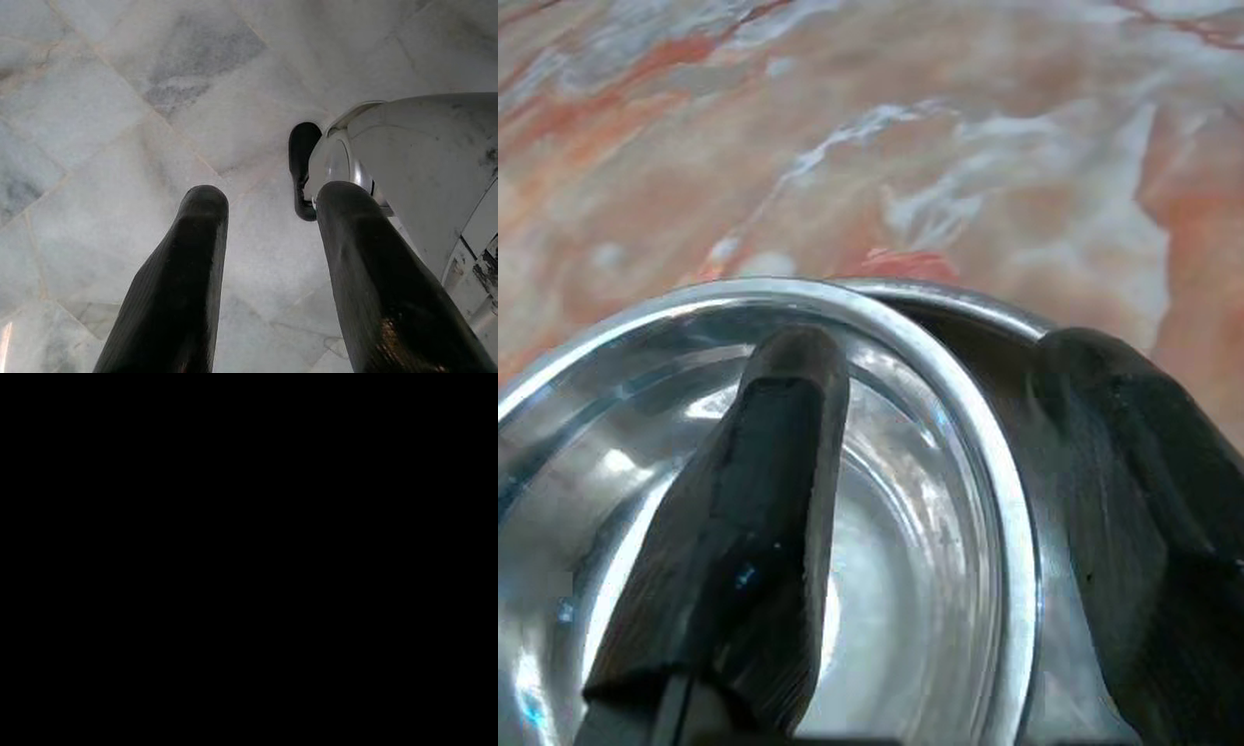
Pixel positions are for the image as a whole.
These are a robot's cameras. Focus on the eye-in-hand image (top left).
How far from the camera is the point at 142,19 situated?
1.948ft

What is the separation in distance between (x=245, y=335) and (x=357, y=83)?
0.551m

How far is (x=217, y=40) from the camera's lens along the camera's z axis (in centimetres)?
59.3

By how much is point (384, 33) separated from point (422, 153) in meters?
0.538

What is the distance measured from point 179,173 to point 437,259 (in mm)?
543

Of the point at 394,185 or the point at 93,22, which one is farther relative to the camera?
the point at 93,22

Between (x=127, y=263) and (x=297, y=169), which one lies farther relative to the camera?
(x=127, y=263)

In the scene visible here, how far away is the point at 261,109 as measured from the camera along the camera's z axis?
60.5 cm

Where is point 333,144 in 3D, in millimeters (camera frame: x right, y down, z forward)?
(73, -36, 283)

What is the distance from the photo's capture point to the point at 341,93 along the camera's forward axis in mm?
596

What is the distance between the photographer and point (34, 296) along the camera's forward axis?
0.665 metres

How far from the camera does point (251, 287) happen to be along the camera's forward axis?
64.7 cm

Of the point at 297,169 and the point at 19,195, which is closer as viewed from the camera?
the point at 297,169

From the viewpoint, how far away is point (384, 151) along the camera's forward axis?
183 millimetres

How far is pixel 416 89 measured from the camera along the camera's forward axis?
59.1 cm

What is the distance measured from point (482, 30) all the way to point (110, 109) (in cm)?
71.2

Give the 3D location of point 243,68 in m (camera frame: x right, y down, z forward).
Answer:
(-0.014, -0.219, 0.598)

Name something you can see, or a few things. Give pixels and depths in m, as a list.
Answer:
- floor (118, 101): 0.613 m
